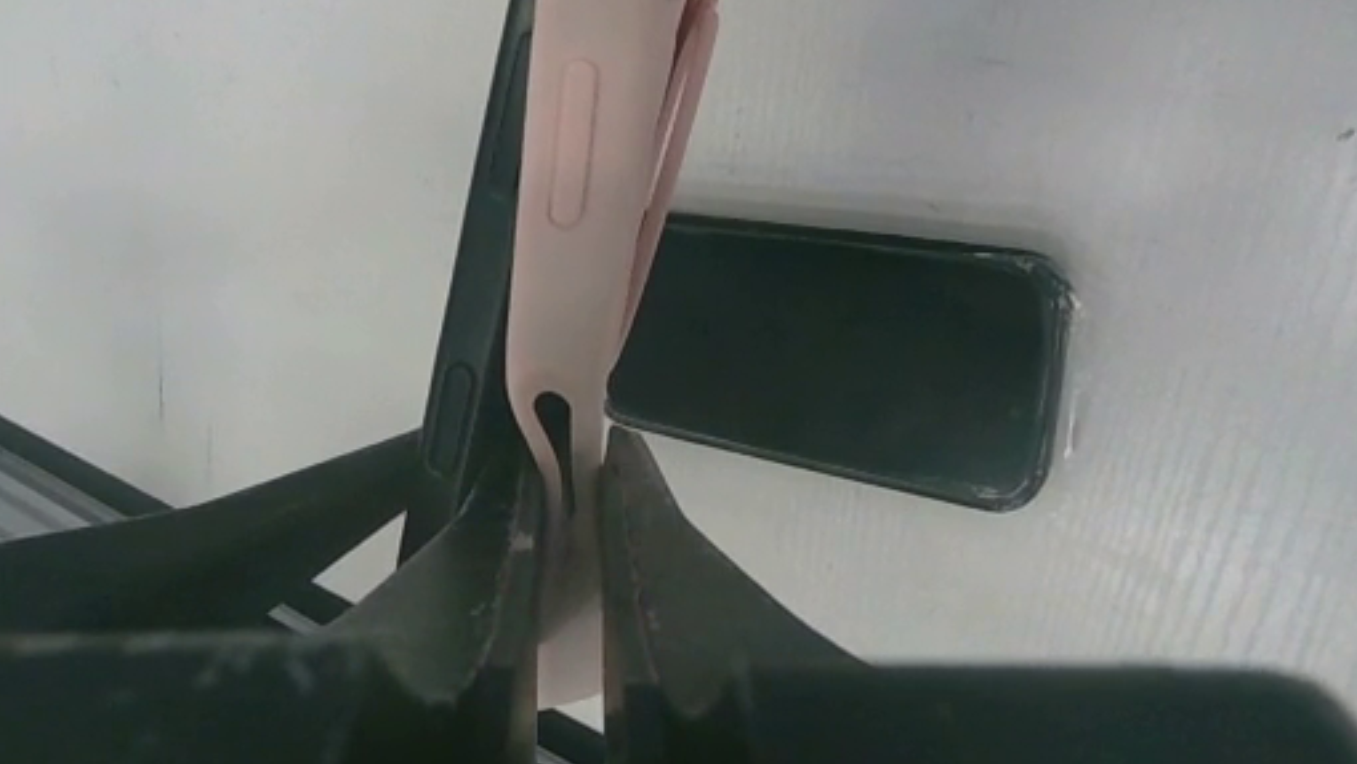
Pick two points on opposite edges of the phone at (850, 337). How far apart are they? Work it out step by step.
Real span: about 7.5 cm
Endpoints: (820, 469), (874, 235)
Span in pixels = sqrt((874 - 820)^2 + (469 - 235)^2) = 240 px
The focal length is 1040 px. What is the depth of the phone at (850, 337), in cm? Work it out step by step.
Distance = focal length * real span / span in pixels = 1040 * 7.5 / 240 = 32.5 cm
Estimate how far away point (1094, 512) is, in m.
0.29
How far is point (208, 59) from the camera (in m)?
0.48
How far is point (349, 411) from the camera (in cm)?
46.2
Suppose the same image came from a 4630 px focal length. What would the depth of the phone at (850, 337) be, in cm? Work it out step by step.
Distance = focal length * real span / span in pixels = 4630 * 7.5 / 240 = 144.7 cm
